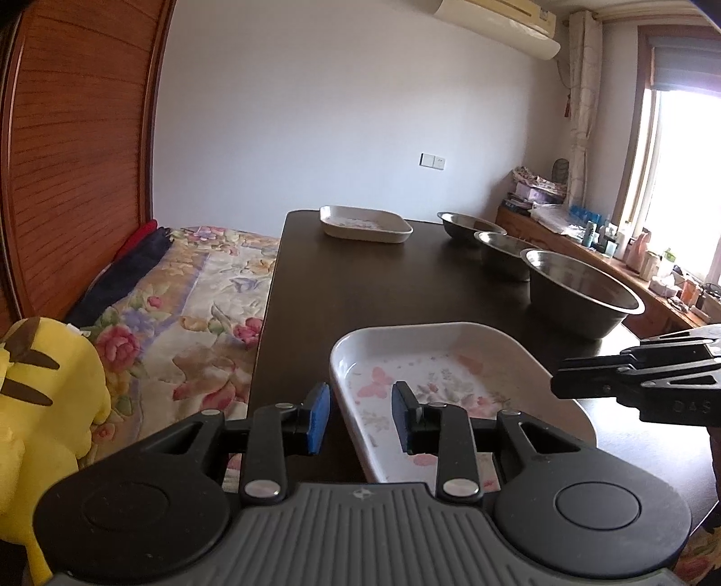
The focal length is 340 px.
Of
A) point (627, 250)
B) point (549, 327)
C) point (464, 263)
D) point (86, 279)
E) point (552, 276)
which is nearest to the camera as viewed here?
point (549, 327)

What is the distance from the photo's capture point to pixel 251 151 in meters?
1.689

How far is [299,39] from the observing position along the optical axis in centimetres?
139.2

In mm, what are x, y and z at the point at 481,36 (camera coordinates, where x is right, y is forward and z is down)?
(727, 1457, -1723)

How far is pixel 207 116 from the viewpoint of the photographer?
5.017ft

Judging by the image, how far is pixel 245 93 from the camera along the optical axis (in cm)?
151.0

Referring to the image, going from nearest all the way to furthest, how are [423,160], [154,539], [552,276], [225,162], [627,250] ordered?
1. [154,539]
2. [552,276]
3. [627,250]
4. [225,162]
5. [423,160]

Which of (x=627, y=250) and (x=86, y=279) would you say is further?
(x=627, y=250)

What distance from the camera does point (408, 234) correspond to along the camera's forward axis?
47.2cm

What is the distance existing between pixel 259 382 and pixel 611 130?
2.209 meters

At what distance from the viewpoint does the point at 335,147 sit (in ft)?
5.759

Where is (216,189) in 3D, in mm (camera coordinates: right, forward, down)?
(-873, 1756, -740)

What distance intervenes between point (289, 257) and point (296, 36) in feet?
5.974

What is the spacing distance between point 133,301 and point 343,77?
5.385ft

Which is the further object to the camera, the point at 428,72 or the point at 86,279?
the point at 428,72

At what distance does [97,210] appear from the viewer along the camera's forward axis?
64.6cm

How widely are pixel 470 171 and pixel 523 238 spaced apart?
21.20 inches

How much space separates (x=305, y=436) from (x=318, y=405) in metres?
0.017

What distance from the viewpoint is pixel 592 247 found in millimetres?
1425

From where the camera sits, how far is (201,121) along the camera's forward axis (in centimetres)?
153.8

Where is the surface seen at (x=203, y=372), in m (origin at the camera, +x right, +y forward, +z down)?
(-0.312, 0.595, 0.113)

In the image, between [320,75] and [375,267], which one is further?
[320,75]

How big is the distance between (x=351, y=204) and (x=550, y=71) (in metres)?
1.711
